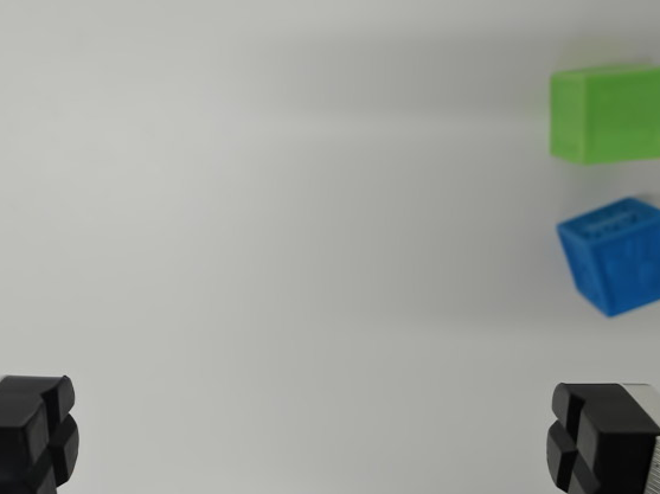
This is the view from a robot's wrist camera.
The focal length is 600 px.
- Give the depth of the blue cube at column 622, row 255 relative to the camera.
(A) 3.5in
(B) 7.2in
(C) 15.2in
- C
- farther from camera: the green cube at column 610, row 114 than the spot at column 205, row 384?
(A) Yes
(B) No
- B
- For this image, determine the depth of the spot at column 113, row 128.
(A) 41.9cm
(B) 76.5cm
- A
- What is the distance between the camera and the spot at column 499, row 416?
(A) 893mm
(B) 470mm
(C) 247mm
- B
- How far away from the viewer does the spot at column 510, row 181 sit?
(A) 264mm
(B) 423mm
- B
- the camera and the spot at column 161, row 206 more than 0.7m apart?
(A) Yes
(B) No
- B
